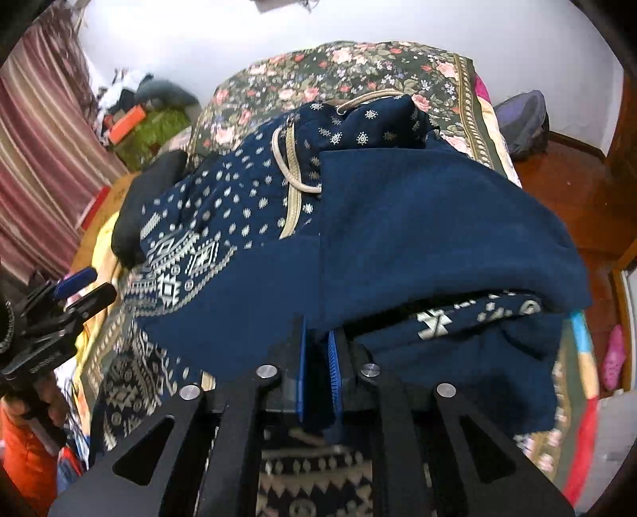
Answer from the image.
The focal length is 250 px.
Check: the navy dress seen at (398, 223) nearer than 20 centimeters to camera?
Yes

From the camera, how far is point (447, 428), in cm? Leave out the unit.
4.7

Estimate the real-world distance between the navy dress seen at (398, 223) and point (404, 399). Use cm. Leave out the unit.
10.5

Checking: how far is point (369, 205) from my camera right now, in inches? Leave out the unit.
6.0

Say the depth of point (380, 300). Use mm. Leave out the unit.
116

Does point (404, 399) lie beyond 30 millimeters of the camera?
Yes

